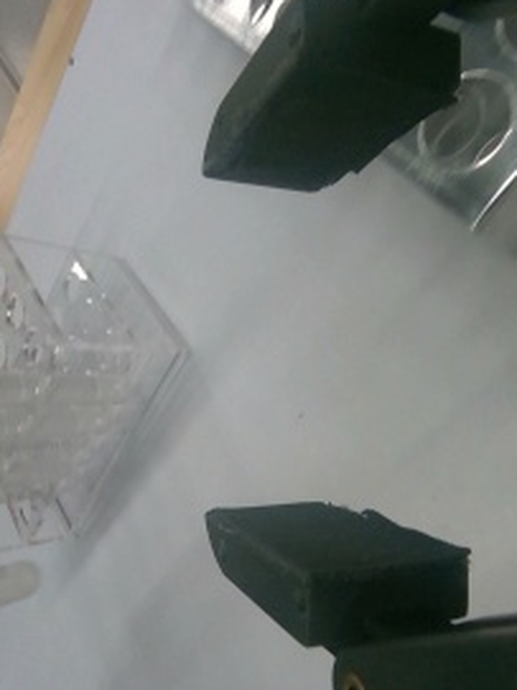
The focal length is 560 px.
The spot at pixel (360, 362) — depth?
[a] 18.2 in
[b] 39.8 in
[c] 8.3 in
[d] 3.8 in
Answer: c
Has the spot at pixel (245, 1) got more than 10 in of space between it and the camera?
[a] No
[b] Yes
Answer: a
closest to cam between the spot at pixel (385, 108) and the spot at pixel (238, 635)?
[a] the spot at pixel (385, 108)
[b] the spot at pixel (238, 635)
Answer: a
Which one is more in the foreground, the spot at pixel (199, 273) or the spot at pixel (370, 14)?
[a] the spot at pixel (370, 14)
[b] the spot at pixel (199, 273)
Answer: a
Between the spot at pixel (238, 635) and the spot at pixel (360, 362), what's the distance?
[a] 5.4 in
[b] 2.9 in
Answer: a
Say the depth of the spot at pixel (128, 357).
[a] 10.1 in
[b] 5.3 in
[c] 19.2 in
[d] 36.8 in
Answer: a
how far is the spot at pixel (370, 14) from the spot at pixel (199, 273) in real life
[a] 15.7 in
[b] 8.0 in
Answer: b
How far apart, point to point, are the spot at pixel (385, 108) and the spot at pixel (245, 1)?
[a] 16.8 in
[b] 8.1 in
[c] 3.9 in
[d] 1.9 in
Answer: c
